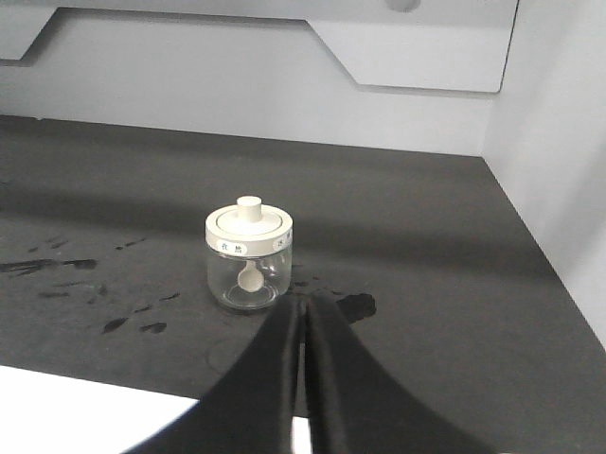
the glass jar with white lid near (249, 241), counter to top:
9.7cm
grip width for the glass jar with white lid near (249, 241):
7.3cm
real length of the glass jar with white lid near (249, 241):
10.7cm
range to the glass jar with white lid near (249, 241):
40.1cm
